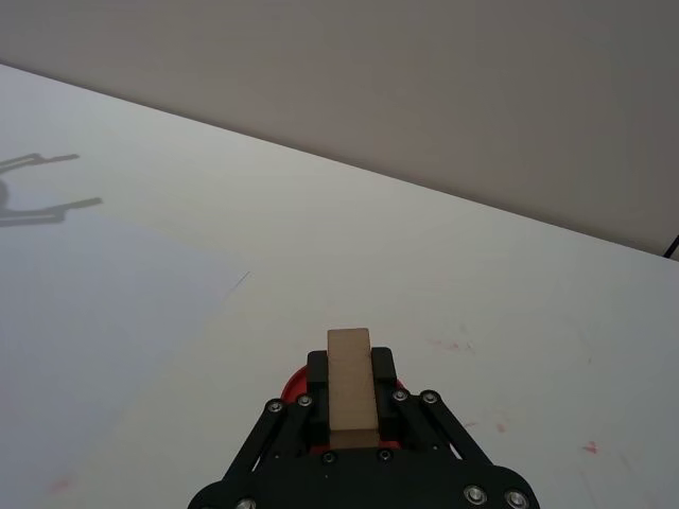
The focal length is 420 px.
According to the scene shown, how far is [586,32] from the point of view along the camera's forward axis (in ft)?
0.98

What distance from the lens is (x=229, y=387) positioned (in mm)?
208

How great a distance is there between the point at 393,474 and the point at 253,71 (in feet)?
1.33

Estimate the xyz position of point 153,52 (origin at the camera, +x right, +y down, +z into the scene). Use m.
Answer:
(-0.204, -0.220, 0.448)

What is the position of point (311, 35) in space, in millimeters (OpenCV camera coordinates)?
(-27, -198, 374)

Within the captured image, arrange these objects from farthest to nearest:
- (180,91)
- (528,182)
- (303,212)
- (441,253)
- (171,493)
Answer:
(180,91)
(528,182)
(303,212)
(441,253)
(171,493)

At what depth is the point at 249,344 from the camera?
232 mm

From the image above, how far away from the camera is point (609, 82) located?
30.7 cm

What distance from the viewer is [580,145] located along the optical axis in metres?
0.34

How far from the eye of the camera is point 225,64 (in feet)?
1.38

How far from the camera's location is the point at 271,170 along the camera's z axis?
0.39m

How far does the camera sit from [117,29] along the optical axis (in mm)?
451

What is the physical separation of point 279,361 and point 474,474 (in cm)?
14.0

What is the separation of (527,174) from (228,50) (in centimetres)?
31.0

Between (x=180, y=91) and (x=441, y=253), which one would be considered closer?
(x=441, y=253)

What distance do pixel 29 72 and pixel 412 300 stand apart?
58.5cm

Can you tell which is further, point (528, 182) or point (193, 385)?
point (528, 182)

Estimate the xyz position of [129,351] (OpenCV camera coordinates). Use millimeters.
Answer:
(-112, 51, 219)

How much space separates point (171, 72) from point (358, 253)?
0.32m

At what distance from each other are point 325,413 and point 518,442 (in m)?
0.11

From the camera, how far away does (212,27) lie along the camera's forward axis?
406mm

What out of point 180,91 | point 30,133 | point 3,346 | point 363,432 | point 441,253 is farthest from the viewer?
point 180,91

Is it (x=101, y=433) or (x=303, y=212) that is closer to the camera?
(x=101, y=433)
